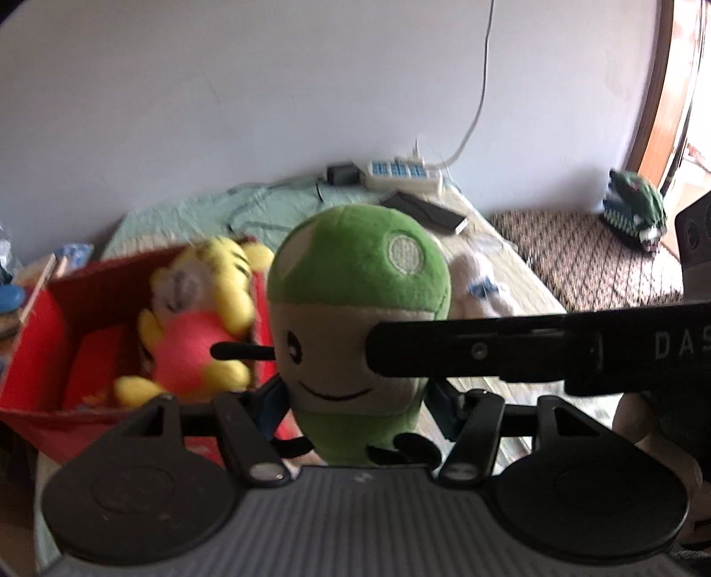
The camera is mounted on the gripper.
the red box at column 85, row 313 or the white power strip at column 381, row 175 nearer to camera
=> The red box.
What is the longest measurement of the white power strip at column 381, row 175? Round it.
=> About 0.17m.
